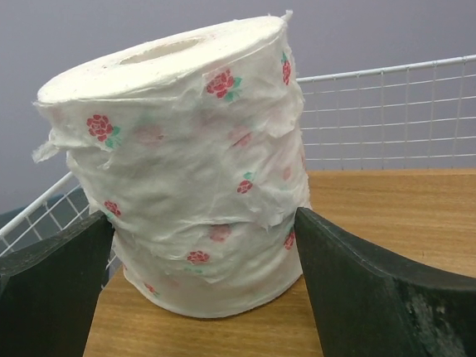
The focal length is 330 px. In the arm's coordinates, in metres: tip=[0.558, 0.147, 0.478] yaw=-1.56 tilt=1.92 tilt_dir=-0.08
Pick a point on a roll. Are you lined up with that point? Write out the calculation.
Roll: at (184, 164)
Going straight down, the gripper lands at: (201, 217)
Offset right in the picture ~ 0.008 m, after correcting for the viewing angle (in raw pixels, the point is left of the landing spot)
Offset up in the picture ~ -0.031 m, after correcting for the viewing angle (in raw pixels, the point is above the landing spot)
Picture right, in the arm's axes = (cos(yaw), sin(yaw)) = (cos(-1.56), sin(-1.56)) = (0.011, -1.000)
Picture up, in the arm's axes = (-sin(yaw), cos(yaw)) = (1.000, 0.011)
Move = offset right * picture right + offset up * picture up = 0.008 * (0.011, -1.000) + (-0.031) * (1.000, 0.011) = (-0.031, -0.008) m
Goal = tip + move = (0.558, 0.147) + (-0.031, -0.008) = (0.527, 0.139) m
Length of the move = sqrt((-0.031)**2 + (-0.008)**2) = 0.032 m
Lined up (within 0.02 m)? 0.032 >= 0.02, so no
